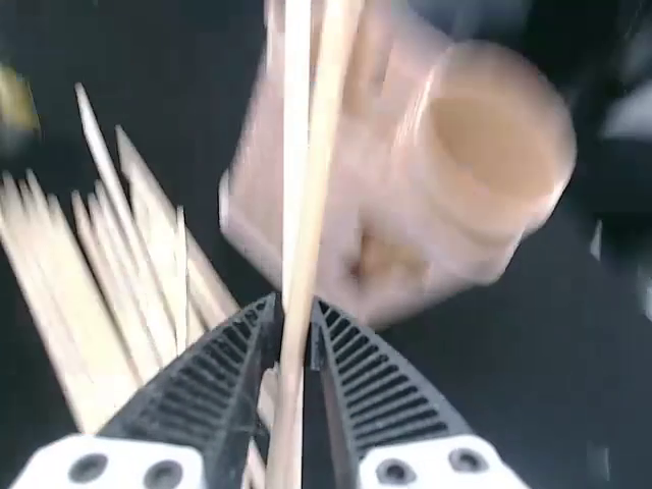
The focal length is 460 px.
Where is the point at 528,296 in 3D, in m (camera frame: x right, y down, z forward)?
(0.171, 0.048, 0.383)

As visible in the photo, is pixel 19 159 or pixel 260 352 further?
pixel 19 159

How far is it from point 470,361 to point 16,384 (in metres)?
0.300

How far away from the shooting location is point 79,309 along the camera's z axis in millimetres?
285

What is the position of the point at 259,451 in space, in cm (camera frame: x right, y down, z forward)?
(-3.8, 13.1, 28.5)

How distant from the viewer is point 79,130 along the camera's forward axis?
1.048 feet

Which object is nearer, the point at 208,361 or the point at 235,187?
the point at 208,361

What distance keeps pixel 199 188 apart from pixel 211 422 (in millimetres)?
263

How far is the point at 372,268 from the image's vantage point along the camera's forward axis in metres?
0.277

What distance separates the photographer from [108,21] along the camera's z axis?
0.352 metres

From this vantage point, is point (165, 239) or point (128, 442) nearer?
point (128, 442)

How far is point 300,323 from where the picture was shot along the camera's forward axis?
0.126 meters

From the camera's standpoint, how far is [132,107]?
1.102ft

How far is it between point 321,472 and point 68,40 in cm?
34.9

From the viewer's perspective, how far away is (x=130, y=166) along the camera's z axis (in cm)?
32.2

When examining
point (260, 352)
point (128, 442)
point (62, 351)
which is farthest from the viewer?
point (62, 351)

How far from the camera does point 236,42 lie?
0.381 m

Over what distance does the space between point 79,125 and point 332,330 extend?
0.927ft

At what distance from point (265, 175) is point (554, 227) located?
28.0cm

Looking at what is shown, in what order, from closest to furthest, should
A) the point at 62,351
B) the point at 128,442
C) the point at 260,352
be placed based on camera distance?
the point at 128,442 → the point at 260,352 → the point at 62,351

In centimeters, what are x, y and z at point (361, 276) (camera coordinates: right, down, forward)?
(2.6, 2.4, 29.1)

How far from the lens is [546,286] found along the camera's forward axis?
392 millimetres

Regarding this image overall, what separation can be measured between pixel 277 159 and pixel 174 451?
0.208 m
